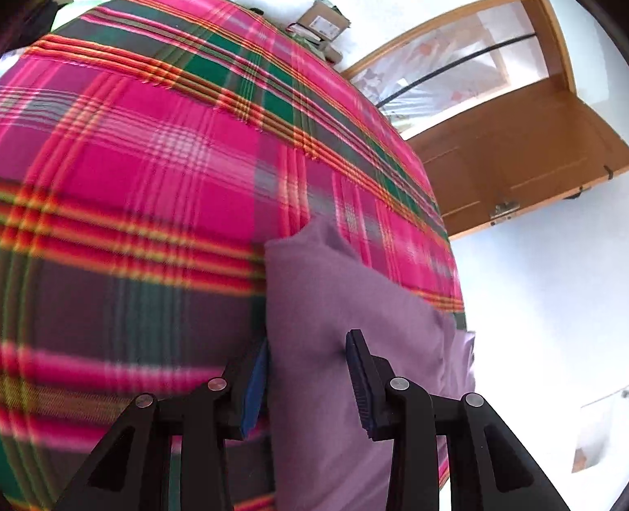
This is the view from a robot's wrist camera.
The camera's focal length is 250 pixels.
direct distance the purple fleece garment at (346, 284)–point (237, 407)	88 mm
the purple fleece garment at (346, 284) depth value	137 mm
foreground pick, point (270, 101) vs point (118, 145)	point (118, 145)
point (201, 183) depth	122 mm
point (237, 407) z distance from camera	67 mm
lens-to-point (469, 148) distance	1287 mm
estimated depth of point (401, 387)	74 mm
